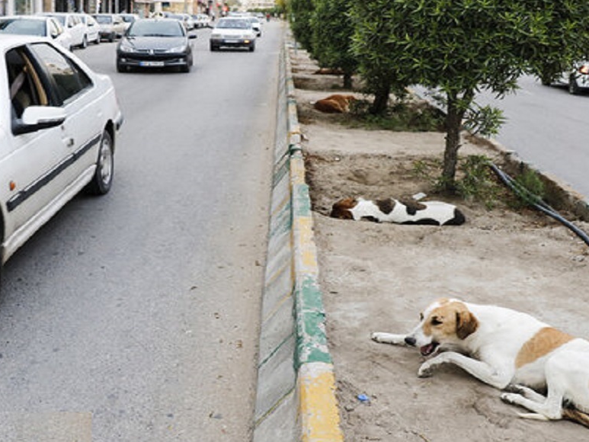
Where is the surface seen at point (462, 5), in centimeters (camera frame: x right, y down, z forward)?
(147, -189, 660)

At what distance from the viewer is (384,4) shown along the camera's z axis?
7.06 meters

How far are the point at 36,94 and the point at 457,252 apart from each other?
347 centimetres

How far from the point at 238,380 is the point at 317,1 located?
1366cm

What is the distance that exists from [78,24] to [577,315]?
95.8 ft

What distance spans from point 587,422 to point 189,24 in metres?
62.7

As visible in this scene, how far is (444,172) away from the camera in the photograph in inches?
311

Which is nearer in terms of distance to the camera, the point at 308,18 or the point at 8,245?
the point at 8,245

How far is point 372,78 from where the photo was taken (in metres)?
11.7

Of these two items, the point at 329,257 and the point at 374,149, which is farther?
the point at 374,149

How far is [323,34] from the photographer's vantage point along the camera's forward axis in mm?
15156

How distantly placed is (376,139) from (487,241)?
5537 mm

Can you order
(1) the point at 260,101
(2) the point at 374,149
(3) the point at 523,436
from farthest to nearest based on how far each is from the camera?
(1) the point at 260,101 > (2) the point at 374,149 > (3) the point at 523,436

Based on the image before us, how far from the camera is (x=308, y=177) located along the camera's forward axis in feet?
27.9

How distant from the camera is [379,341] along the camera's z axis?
4.23 meters

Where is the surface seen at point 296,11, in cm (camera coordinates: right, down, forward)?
(4, -650, 2318)

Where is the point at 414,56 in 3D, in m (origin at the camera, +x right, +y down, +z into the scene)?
(1.10, -1.51, 6.89)

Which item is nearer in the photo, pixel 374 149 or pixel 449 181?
pixel 449 181

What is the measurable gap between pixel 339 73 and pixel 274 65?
262 inches

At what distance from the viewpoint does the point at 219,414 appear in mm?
3678

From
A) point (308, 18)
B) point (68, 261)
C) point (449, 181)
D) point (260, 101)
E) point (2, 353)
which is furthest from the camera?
point (308, 18)

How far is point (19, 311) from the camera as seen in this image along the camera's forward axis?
464 centimetres

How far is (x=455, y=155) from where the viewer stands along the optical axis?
788cm
